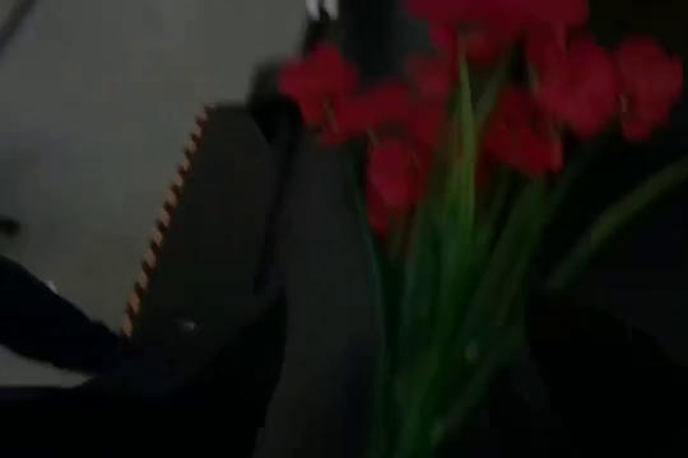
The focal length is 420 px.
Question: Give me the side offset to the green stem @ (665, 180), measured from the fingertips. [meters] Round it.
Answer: right by 0.09 meters

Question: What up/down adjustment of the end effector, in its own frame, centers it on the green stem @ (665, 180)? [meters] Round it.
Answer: up by 0.02 meters

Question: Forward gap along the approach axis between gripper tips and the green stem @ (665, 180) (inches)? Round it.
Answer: roughly 2 inches

